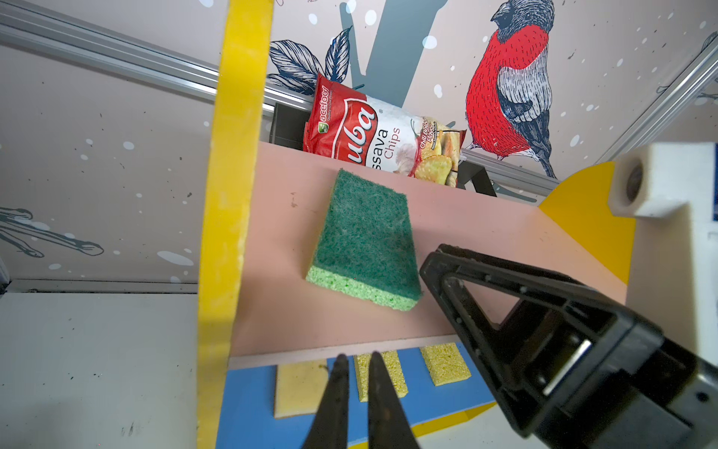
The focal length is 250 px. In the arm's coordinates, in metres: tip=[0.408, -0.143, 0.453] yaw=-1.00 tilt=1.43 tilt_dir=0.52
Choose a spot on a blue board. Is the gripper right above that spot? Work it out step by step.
Blue board: at (250, 427)
Where the gripper would land: (327, 405)
Offset right in the image ≈ -0.024 m
Offset up in the image ≈ 0.066 m, ignoring height (the point only appears below the landing spot because of the viewpoint)
Image right, in the arm's axes = (cos(yaw), sin(yaw)) = (cos(-1.00), sin(-1.00)) = (0.540, -0.841)
Image up, in the arm's axes = (-sin(yaw), cos(yaw)) = (0.841, 0.540)
Move = offset right * image right + offset up * image up = -0.024 * (0.540, -0.841) + 0.066 * (0.841, 0.540) = (0.043, 0.056) m
Goal = tip + move = (0.408, -0.143) + (0.043, 0.056) = (0.451, -0.087) m
Distance to move = sqrt(0.043^2 + 0.056^2) = 0.071 m
Lined up (within 0.02 m)? 0.071 >= 0.02, so no
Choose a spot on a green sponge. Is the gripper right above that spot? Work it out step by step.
Green sponge: at (365, 259)
Where the gripper would land: (327, 405)
Offset right in the image ≈ 0.011 m
Offset up in the image ≈ 0.071 m
Image right, in the arm's axes = (cos(yaw), sin(yaw)) = (cos(-1.00), sin(-1.00)) = (0.540, -0.841)
Image up, in the arm's axes = (-sin(yaw), cos(yaw)) = (0.841, 0.540)
Move = offset right * image right + offset up * image up = 0.011 * (0.540, -0.841) + 0.071 * (0.841, 0.540) = (0.066, 0.029) m
Goal = tip + move = (0.408, -0.143) + (0.066, 0.029) = (0.474, -0.114) m
Distance to move = sqrt(0.066^2 + 0.029^2) = 0.072 m
Lined up (within 0.02 m)? 0.072 >= 0.02, so no
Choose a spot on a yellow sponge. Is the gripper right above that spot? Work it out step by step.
Yellow sponge: at (445, 362)
Where the gripper would land: (327, 405)
Offset right in the image ≈ 0.274 m
Offset up in the image ≈ 0.182 m
Image right, in the arm's axes = (cos(yaw), sin(yaw)) = (cos(-1.00), sin(-1.00)) = (0.540, -0.841)
Image up, in the arm's axes = (-sin(yaw), cos(yaw)) = (0.841, 0.540)
Move = offset right * image right + offset up * image up = 0.274 * (0.540, -0.841) + 0.182 * (0.841, 0.540) = (0.301, -0.132) m
Goal = tip + move = (0.408, -0.143) + (0.301, -0.132) = (0.709, -0.275) m
Distance to move = sqrt(0.301^2 + (-0.132)^2) = 0.329 m
Lined up (within 0.02 m)? 0.329 >= 0.02, so no
